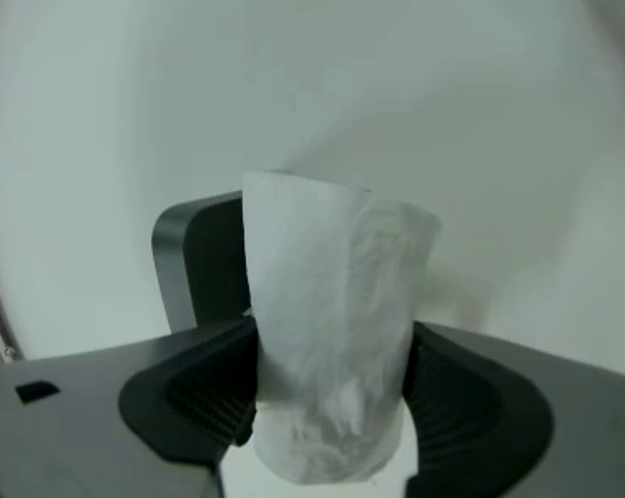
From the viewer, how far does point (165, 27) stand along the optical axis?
16.6 cm

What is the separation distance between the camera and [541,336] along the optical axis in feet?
0.591

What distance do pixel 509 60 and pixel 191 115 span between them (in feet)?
0.867

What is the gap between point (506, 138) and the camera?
140mm

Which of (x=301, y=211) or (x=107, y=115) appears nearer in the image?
(x=301, y=211)

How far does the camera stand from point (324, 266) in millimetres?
76

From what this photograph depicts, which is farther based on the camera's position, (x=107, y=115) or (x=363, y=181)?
(x=107, y=115)

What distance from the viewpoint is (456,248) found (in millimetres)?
174

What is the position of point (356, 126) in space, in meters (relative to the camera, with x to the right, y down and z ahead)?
(0.031, -0.087, 0.162)

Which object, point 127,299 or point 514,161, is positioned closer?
point 514,161

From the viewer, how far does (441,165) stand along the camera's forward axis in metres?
0.157

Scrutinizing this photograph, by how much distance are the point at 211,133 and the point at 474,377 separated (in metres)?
0.224

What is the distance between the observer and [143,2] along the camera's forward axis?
0.528 feet

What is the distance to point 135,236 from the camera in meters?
0.243

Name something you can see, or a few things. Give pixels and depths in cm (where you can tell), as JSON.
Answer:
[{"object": "holder", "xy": [196, 259]}, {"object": "roll", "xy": [334, 331], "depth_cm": 7.9}]

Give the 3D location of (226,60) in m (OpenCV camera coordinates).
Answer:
(-0.075, -0.153, 0.166)

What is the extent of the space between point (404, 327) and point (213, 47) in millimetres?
244

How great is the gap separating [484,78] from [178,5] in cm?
28.5
